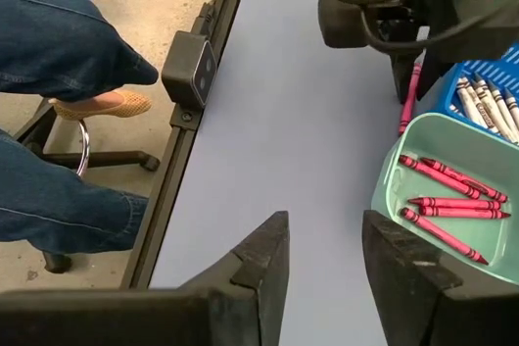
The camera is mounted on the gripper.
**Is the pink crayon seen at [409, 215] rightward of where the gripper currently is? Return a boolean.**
True

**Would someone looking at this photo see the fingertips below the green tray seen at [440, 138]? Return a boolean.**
True

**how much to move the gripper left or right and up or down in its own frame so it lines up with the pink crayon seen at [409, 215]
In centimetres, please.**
Right by 8.8 centimetres, down by 7.6 centimetres

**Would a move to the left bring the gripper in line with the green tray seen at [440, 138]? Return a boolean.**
False

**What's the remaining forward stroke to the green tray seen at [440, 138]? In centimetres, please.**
About 17.7 centimetres

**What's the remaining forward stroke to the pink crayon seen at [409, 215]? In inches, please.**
About 6.2 inches

